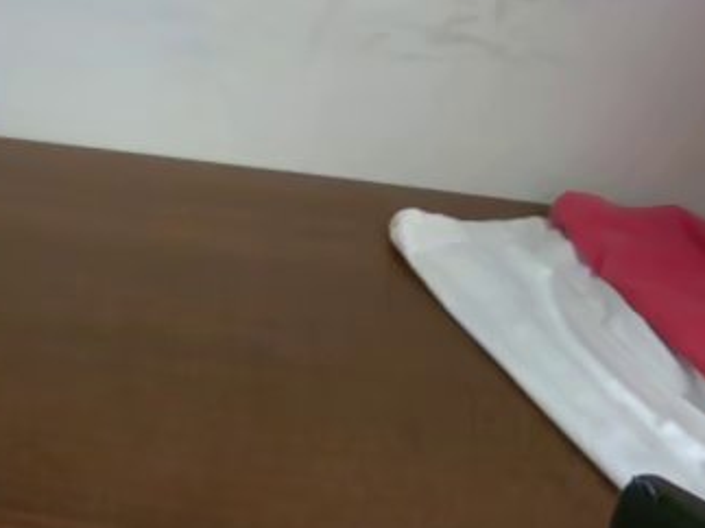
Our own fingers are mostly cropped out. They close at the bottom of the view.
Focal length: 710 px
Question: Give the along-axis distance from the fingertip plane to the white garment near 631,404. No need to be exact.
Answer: 24 centimetres

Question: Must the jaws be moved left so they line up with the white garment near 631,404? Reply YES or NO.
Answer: NO

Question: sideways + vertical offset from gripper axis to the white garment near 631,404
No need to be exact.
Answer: right by 19 centimetres; down by 16 centimetres

